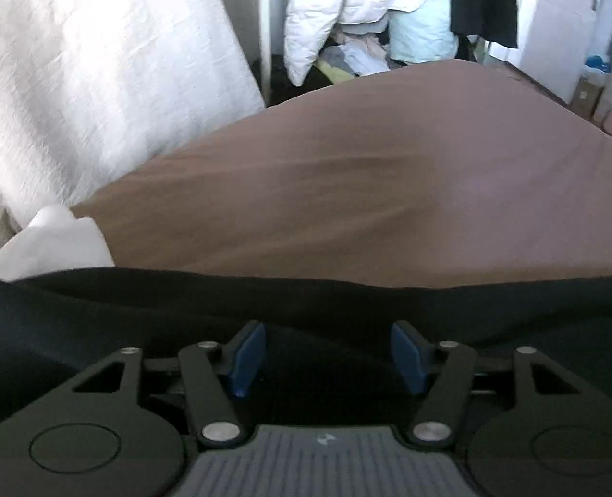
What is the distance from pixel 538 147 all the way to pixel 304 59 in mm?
716

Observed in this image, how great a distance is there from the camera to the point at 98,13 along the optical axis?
373 millimetres

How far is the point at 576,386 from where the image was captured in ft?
0.213

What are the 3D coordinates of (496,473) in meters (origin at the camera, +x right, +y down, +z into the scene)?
(0.033, 0.040, 0.046)

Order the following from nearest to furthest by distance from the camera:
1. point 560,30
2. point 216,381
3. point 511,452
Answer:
point 511,452 → point 216,381 → point 560,30

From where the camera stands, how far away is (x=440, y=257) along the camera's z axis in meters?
0.246

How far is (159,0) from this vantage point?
1.414 ft

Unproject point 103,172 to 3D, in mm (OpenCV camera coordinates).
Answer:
(-332, -125, 506)

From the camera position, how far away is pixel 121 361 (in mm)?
88

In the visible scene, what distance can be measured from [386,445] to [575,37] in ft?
10.109

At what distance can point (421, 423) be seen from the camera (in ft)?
0.206

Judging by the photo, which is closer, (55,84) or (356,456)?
(356,456)

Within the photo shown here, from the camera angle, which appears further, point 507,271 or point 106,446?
point 507,271

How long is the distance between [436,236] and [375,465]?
0.230 meters

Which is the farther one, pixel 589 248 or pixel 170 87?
pixel 170 87

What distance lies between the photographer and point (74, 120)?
0.436 metres

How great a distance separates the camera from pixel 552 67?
6.703 feet

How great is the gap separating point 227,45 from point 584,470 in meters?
0.705

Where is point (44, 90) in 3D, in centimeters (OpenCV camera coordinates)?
(-38.1, -22.9, 37.2)

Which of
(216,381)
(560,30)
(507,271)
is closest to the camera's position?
(216,381)

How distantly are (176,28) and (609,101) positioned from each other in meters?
2.875

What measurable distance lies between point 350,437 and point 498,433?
0.096ft

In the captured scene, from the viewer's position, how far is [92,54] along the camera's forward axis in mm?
405
